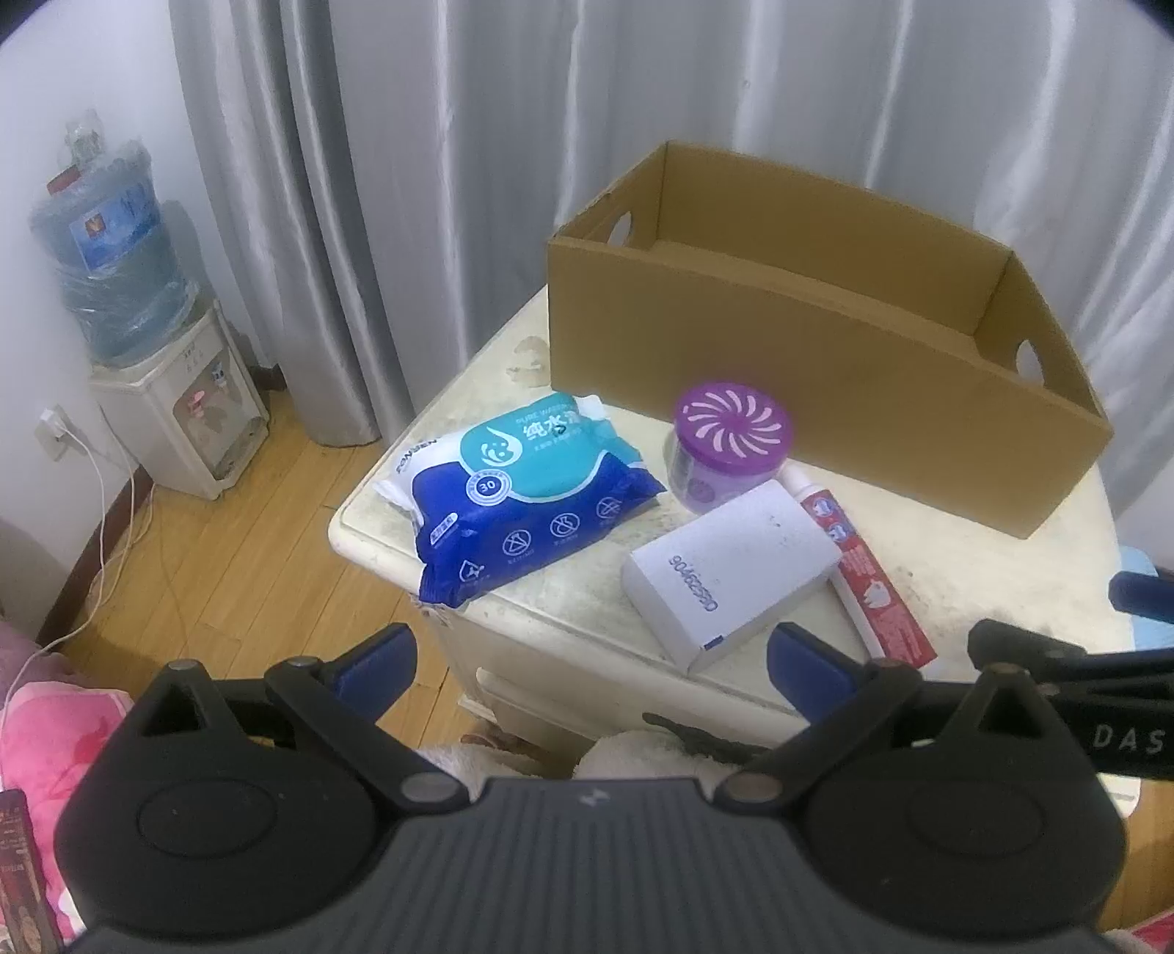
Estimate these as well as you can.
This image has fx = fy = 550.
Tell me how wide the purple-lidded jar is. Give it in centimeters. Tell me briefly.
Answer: The purple-lidded jar measures 7.8 centimeters across.
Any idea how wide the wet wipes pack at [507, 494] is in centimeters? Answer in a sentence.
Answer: The breadth of the wet wipes pack at [507, 494] is about 8.5 centimeters.
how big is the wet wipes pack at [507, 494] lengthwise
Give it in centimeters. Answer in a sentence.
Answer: The physical length of the wet wipes pack at [507, 494] comes to roughly 12.4 centimeters.
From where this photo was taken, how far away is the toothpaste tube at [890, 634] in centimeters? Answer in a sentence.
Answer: The camera is separated from the toothpaste tube at [890, 634] by 26.7 centimeters.
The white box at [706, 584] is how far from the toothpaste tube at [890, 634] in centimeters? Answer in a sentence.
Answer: The segment joining the toothpaste tube at [890, 634] and the white box at [706, 584] has a length of 11.4 centimeters.
